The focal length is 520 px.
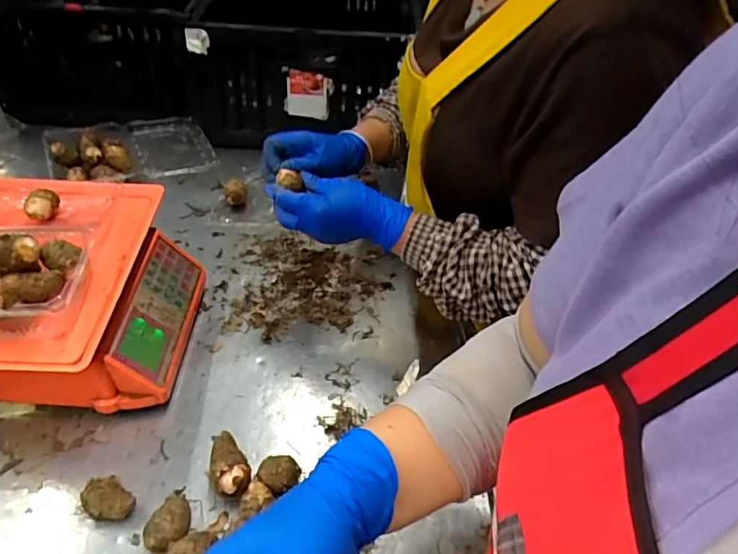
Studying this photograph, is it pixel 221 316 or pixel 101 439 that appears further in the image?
pixel 221 316

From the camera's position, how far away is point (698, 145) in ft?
0.730

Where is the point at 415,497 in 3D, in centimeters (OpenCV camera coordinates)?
(2.9, 14.1, 33.6)

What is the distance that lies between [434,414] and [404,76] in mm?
424

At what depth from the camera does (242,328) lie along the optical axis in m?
0.676

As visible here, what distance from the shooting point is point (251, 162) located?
0.965 m

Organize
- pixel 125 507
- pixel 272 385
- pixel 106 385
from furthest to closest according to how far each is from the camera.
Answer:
pixel 272 385
pixel 106 385
pixel 125 507

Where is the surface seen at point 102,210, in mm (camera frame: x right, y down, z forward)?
(-339, -84, 637)

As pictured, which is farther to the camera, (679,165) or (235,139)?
(235,139)

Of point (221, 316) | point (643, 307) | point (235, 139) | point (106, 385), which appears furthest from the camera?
point (235, 139)

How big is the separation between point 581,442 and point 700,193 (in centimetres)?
11.7

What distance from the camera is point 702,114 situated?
0.734ft

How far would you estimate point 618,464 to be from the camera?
22.4 centimetres

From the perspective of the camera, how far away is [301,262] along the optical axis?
772 millimetres

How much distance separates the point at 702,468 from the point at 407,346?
49.0cm

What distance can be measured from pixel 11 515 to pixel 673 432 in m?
0.568

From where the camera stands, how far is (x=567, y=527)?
235 millimetres

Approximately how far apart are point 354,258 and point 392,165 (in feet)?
0.498

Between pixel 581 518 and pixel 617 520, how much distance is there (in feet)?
0.056

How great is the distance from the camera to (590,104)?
0.435 metres

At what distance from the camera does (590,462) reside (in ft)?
0.770

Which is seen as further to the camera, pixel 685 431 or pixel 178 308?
pixel 178 308

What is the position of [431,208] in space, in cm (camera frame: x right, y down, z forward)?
(7.1, -8.0, 61.4)
